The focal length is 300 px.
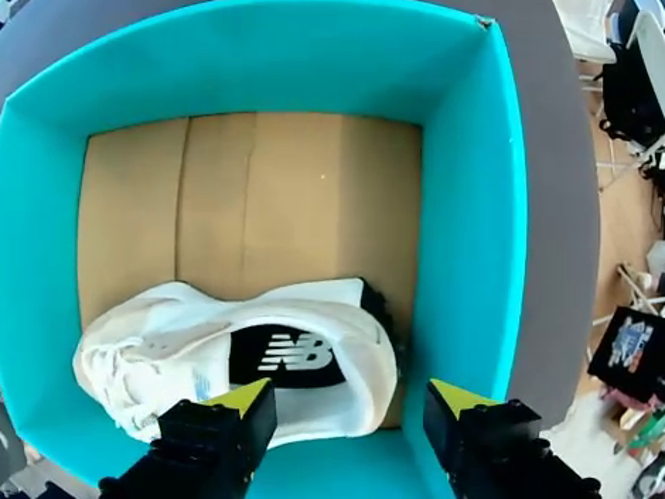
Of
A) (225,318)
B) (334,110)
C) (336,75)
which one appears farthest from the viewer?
(334,110)

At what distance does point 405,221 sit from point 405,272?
0.04 meters

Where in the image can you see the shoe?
[235, 352]

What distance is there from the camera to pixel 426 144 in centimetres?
22.8

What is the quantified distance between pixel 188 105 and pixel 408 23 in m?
0.19

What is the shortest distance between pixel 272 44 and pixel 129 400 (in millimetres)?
238

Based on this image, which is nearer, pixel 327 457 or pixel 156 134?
pixel 327 457

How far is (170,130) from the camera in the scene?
9.41 inches

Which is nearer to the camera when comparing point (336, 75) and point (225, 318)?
point (225, 318)

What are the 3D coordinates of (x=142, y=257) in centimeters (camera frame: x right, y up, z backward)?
(-17.9, -0.5, -24.1)

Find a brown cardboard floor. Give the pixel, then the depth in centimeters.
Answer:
(255, 190), 24.0 centimeters

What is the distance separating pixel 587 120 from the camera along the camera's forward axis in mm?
244

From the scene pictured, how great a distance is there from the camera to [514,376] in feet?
0.81

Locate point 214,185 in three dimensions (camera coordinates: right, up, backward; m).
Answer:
(-0.102, 0.055, -0.240)

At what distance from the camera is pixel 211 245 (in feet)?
0.79

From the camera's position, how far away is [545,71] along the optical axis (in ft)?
0.80

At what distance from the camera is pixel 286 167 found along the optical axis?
0.24m

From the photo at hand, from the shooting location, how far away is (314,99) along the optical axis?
0.22 meters

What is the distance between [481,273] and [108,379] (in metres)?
0.24
